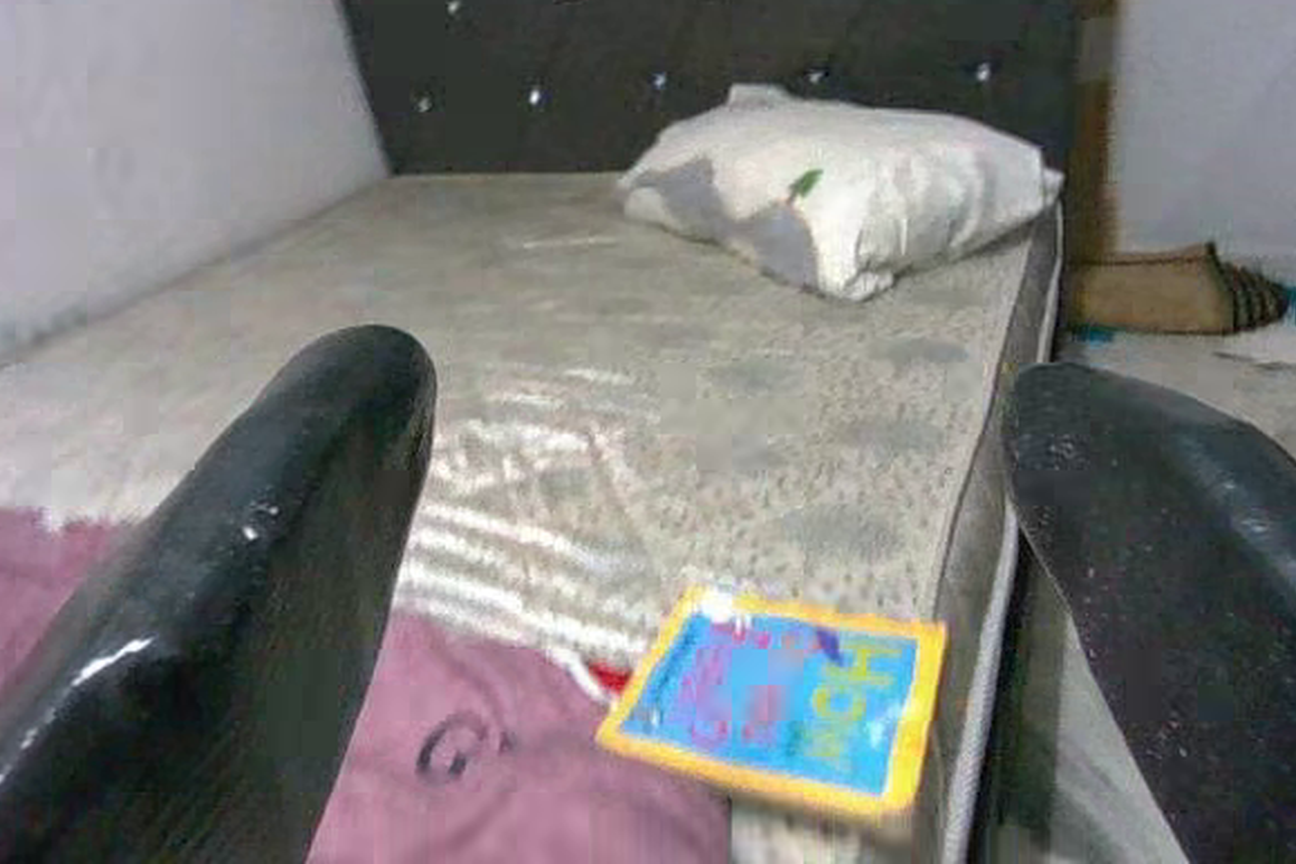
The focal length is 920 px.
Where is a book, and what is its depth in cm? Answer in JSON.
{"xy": [802, 695], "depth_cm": 55.6}
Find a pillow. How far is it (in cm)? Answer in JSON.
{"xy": [849, 193], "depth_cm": 110.3}
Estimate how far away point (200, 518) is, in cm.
6.4
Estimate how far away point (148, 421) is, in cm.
105.4
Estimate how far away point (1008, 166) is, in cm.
113.3
